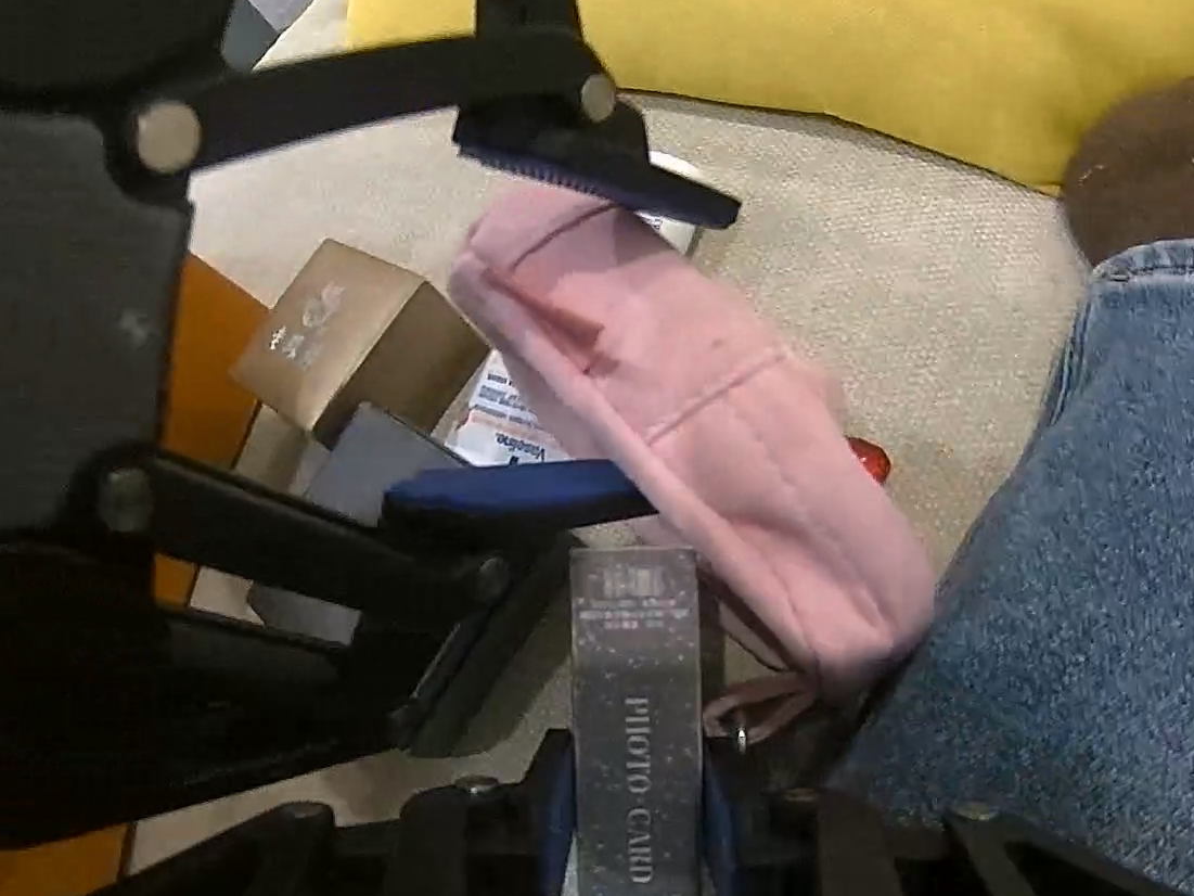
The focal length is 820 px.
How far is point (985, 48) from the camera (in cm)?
19.1
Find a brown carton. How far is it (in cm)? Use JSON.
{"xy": [357, 333], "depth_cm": 21.8}
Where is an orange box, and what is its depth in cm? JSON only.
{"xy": [205, 355], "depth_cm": 25.9}
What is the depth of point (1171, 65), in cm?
17.3
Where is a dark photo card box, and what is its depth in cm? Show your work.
Position in the image: (639, 702)
Endpoints: (575, 754), (702, 754)
Apparent span = 702 - 575 = 127 px
Real span ≈ 2.0 cm
Depth = focal length * real span / apparent span = 820 * 2.0 / 127 = 12.9 cm
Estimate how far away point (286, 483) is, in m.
0.270
